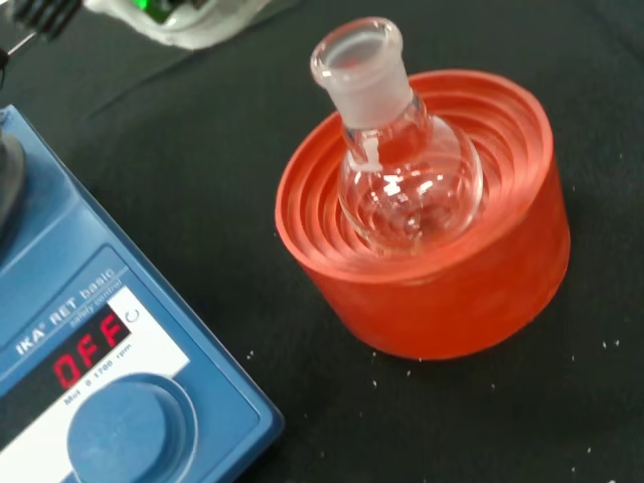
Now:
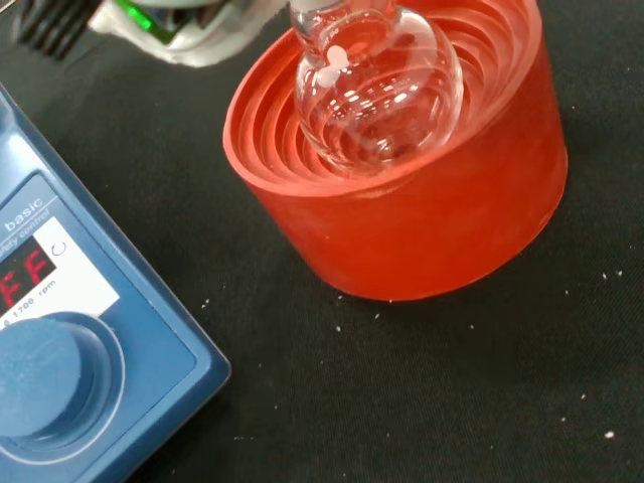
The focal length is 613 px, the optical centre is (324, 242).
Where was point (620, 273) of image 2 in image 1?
[617, 343]
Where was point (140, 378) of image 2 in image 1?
[211, 433]
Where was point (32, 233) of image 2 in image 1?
[107, 301]
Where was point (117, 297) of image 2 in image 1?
[187, 360]
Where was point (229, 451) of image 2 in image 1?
out of view
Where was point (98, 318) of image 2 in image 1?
[171, 379]
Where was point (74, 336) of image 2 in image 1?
[157, 399]
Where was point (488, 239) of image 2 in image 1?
[506, 313]
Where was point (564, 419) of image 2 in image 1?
[573, 468]
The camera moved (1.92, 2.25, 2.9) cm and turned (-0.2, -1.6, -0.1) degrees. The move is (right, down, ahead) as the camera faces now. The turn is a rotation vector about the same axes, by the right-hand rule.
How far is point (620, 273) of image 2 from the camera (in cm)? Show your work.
Same point in image 1: (617, 343)
Lens distortion: small
With the camera's turn undone = (617, 343) rotated by (0.2, 1.6, 0.1) degrees = (638, 343)
Parallax in y = 343 - 273 = 70 px
Pixels from centre = 343 - 242 = 101 px
Depth = (focal length * move down - pixels from centre * move ahead) / parallax = (613 * 2.25 - 101 * 2.9) / 70 = (1379.25 - 292.9) / 70 = 1086.35 / 70 = 15.5 cm
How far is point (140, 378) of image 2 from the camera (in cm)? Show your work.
Same point in image 1: (211, 433)
Lens distortion: small
With the camera's turn undone = (211, 433) rotated by (0.2, 1.6, 0.1) degrees = (228, 430)
Parallax in x = 228 - 140 = 88 px
Pixels from centre = 228 - 324 = -96 px
Depth = (focal length * move right - pixels from centre * move ahead) / parallax = (613 * 1.92 - (-96) * 2.9) / 88 = (1176.96 - (-278.4)) / 88 = 1455.36 / 88 = 16.5 cm
